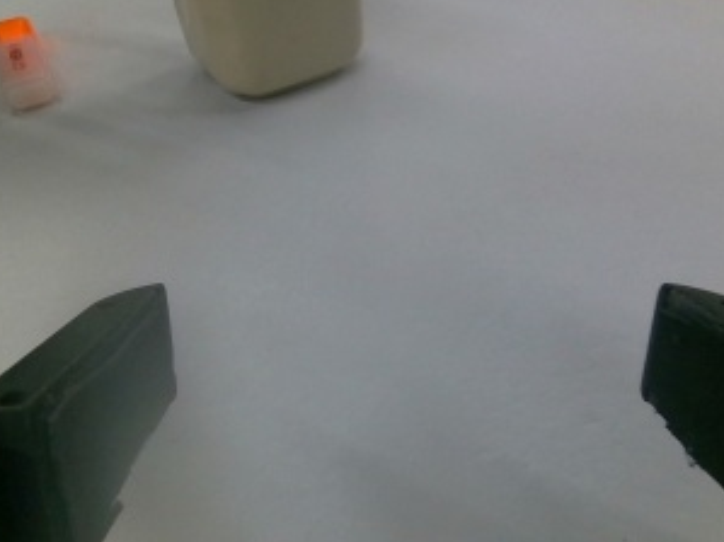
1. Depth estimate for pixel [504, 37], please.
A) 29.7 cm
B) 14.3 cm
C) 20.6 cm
A) 29.7 cm
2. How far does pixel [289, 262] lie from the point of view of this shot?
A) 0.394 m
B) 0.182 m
B) 0.182 m
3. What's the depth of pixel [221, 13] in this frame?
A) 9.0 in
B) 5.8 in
A) 9.0 in
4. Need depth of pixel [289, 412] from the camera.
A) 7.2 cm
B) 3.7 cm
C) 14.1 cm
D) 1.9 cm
C) 14.1 cm
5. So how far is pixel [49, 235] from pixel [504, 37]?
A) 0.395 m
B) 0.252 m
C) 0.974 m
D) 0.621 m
B) 0.252 m
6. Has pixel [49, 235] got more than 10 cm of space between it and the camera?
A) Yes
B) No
A) Yes
